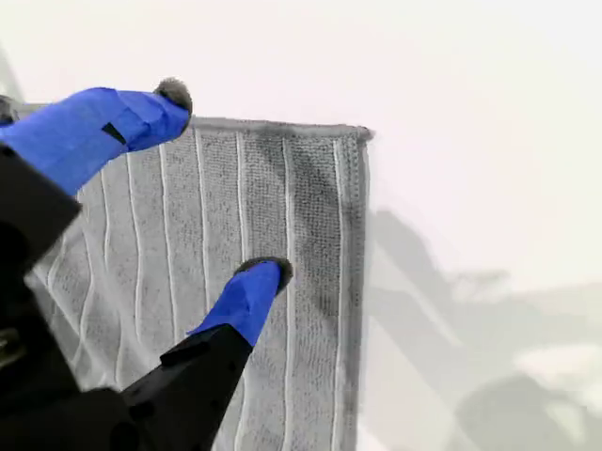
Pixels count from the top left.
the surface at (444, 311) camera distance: 16.5 centimeters
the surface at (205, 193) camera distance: 23.0 centimeters
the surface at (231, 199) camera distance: 22.0 centimeters
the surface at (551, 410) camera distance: 14.9 centimeters
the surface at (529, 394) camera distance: 15.3 centimeters
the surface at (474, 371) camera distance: 16.3 centimeters
